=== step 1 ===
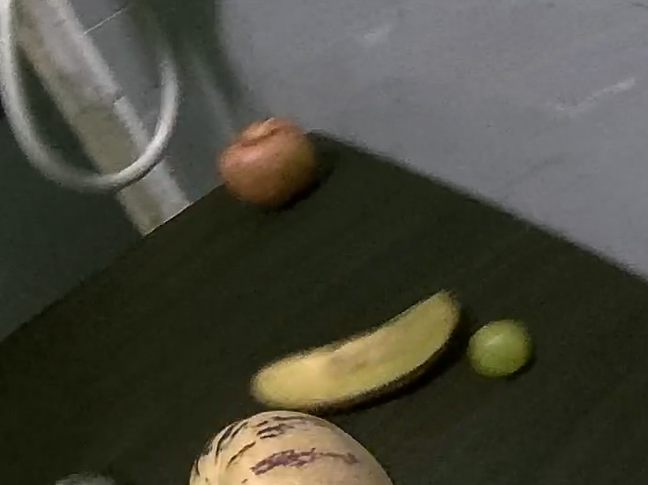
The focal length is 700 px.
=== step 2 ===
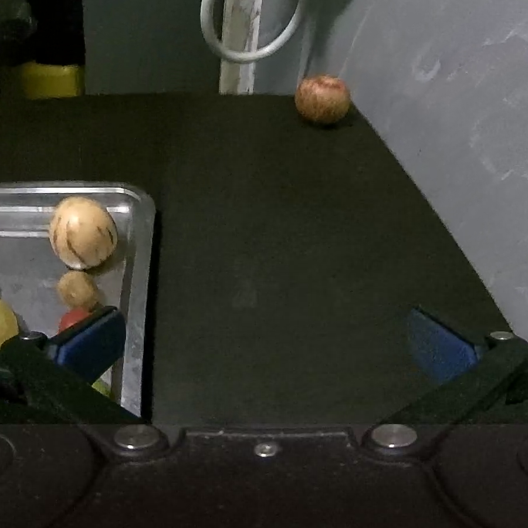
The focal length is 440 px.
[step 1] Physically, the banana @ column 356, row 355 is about 4.1 inches in length.
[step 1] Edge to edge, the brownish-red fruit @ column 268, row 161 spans 2.8 inches.
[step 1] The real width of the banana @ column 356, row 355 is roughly 1.2 inches.
